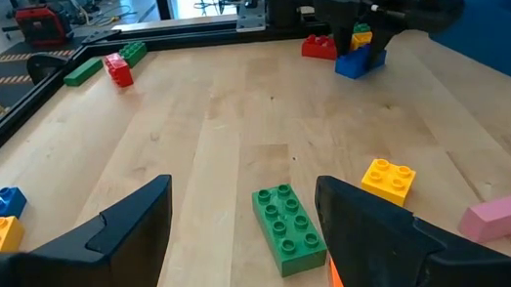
> If each half of the frame held a separate inventory, which half's inventory, right or left, would be missing the pink bar?
Options: left | right
left
> If a scanner moves across this frame right to left, which of the small yellow block at (387, 179) or the pink bar gets scanned earlier?
Options: the small yellow block | the pink bar
the pink bar
> Imagine a barrier running down the left edge of the frame. Which would be nearer to it sideways, the small yellow block at (387, 179) or the green block at (296, 243)?
Options: the small yellow block | the green block
the green block
